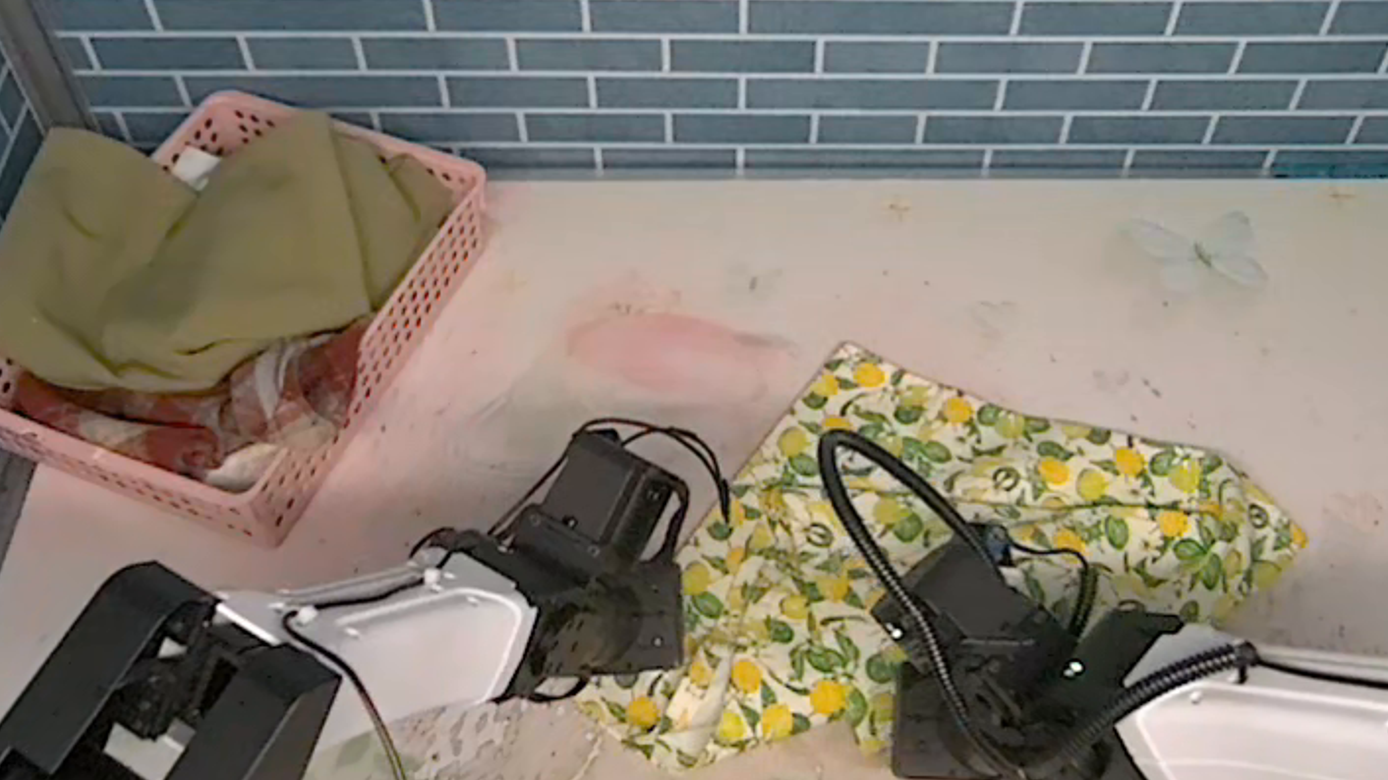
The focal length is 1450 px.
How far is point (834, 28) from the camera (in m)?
1.16
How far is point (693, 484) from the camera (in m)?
0.81
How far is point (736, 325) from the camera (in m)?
1.15
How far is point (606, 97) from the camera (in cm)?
121.8
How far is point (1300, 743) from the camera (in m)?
0.57
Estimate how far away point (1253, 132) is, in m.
1.25
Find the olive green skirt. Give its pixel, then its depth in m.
(99, 268), 1.082 m
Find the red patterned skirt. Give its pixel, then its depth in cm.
(286, 393), 93.0 cm
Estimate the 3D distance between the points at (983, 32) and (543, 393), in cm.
45.4
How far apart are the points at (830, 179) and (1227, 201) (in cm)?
33.9
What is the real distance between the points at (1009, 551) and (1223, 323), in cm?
40.3
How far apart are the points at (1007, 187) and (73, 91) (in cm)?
78.9
